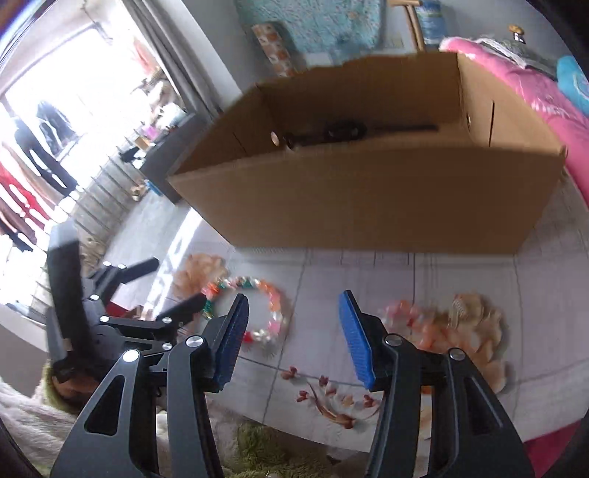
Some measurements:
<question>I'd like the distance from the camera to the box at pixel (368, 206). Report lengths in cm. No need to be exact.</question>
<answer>about 15cm</answer>
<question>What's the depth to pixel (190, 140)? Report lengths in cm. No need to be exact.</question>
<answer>about 134cm</answer>
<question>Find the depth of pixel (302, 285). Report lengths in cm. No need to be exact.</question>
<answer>about 20cm</answer>
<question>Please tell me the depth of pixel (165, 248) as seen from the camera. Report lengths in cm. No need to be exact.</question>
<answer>about 120cm</answer>
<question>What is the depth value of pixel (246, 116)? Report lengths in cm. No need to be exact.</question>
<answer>about 27cm</answer>
